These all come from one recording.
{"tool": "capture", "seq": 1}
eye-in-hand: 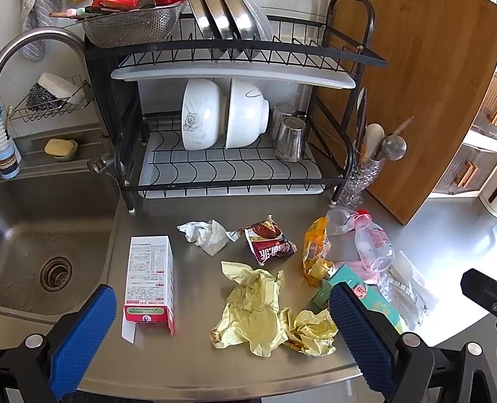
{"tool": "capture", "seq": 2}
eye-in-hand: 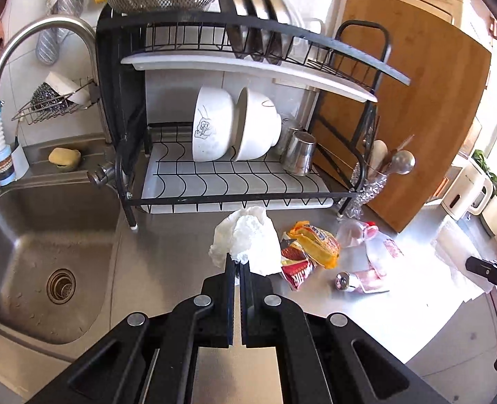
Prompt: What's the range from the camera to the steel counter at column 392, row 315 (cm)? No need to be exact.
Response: About 27 cm.

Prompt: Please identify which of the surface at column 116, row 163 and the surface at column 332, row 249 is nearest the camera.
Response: The surface at column 116, row 163.

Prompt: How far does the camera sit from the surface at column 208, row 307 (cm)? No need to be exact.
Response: About 7 cm.

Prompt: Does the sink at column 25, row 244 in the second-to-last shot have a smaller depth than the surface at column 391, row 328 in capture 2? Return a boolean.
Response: False

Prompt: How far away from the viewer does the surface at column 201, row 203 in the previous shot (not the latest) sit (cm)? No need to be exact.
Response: About 50 cm.

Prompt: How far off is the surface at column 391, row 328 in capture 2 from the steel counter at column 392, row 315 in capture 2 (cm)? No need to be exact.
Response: About 3 cm.

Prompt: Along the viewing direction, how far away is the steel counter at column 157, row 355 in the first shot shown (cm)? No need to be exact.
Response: About 30 cm.

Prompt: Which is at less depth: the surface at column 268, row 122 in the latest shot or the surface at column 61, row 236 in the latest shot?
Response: The surface at column 268, row 122 in the latest shot.

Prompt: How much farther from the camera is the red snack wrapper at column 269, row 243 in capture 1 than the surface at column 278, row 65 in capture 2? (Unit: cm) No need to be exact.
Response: 17 cm.

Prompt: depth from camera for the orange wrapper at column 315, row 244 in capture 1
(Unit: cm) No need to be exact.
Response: About 36 cm.

